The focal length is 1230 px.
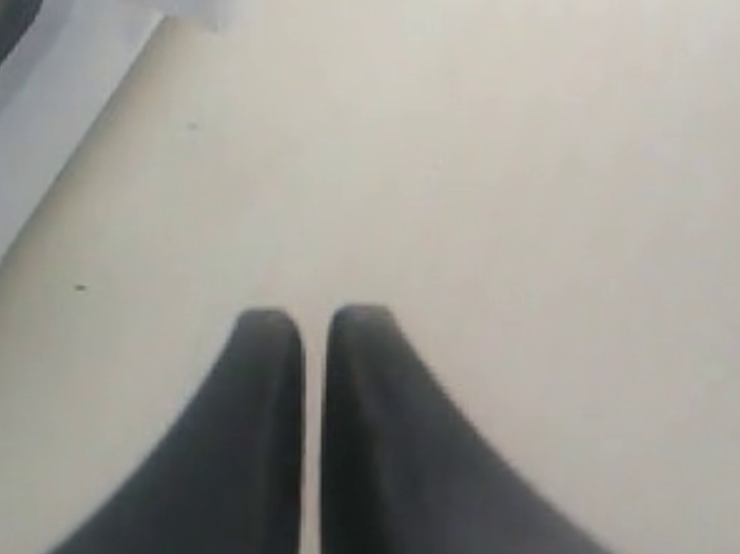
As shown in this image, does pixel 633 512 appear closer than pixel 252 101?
Yes

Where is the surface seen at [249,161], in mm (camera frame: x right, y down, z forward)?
(-44, -42, 448)

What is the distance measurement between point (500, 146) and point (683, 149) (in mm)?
68

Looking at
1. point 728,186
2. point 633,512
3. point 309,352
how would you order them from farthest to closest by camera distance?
point 728,186
point 633,512
point 309,352

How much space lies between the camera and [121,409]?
1.319ft

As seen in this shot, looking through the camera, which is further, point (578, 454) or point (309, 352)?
point (578, 454)

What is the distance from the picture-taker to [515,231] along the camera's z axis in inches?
17.38

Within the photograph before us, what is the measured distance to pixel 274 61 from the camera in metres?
0.47

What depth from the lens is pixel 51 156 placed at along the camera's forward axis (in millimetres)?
414

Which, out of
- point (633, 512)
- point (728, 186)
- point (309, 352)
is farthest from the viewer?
point (728, 186)

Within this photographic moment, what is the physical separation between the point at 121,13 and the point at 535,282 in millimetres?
172

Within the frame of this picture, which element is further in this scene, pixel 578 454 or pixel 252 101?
pixel 252 101

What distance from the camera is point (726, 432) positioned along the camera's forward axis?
411mm

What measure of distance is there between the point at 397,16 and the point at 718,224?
0.14m

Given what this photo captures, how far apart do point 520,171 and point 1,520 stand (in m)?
0.21

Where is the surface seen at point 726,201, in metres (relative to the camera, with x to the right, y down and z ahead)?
(0.128, -0.028, 0.452)

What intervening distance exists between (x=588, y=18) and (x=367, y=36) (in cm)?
8.9

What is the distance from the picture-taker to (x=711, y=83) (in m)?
0.48

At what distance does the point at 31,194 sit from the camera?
411mm

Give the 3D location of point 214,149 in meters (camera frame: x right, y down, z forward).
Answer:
(-0.057, -0.047, 0.450)

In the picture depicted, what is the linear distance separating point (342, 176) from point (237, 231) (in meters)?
0.04

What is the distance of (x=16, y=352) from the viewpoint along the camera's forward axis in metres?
0.41

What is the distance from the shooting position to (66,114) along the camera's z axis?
0.41 meters
